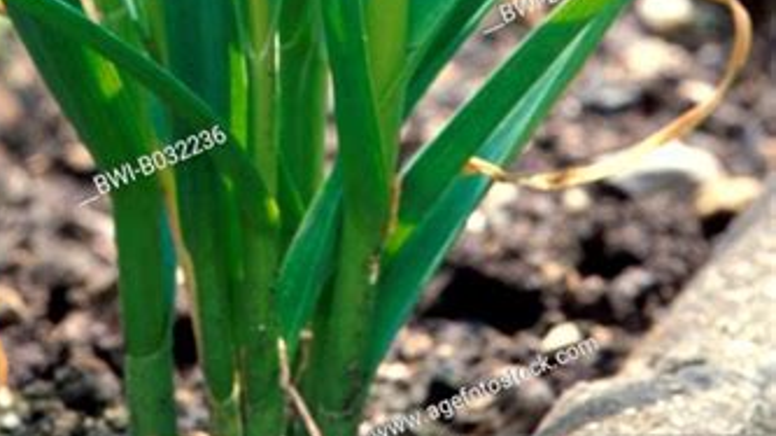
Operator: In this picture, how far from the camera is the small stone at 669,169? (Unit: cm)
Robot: 124.1cm.
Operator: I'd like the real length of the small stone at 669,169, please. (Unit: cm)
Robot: 3.6cm.
